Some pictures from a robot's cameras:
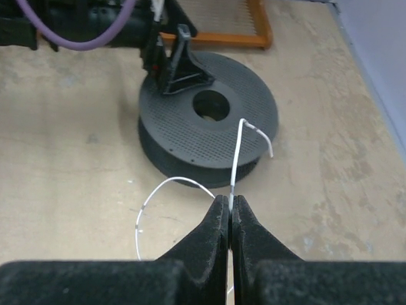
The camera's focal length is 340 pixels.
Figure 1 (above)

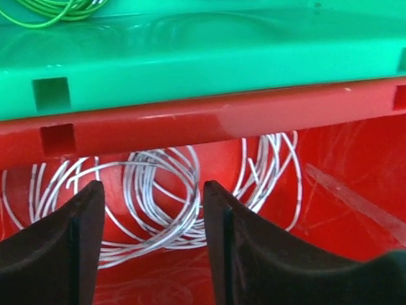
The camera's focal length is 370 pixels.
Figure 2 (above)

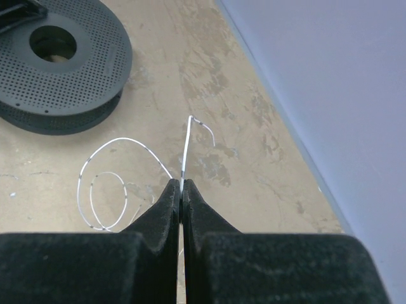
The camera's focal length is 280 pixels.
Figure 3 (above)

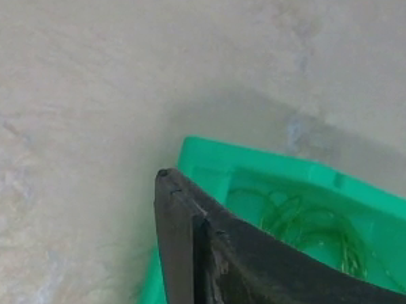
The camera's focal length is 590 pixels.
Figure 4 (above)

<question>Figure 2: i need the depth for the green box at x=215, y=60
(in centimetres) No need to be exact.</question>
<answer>8 centimeters.</answer>
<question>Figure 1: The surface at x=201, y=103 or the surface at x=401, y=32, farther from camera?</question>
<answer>The surface at x=401, y=32.</answer>
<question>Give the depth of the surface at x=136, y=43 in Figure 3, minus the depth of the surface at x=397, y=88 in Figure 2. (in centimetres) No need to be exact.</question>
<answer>37 centimeters.</answer>
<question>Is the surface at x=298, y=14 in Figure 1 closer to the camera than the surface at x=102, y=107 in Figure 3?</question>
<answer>Nope.</answer>
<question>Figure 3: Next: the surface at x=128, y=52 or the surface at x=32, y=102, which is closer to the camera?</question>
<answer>The surface at x=32, y=102.</answer>
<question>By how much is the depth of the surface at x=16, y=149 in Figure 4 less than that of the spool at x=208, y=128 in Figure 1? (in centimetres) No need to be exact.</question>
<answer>16 centimeters.</answer>
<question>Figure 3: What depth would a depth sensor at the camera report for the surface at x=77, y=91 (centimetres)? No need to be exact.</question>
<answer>33 centimeters.</answer>
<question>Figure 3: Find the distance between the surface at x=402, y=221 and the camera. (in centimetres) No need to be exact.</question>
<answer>50 centimeters.</answer>
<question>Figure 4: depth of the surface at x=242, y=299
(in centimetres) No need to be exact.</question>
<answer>8 centimeters.</answer>
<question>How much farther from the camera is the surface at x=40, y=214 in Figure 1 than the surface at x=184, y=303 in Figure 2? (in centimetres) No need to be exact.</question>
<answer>26 centimeters.</answer>
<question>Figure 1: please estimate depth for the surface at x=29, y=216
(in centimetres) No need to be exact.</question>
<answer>42 centimeters.</answer>
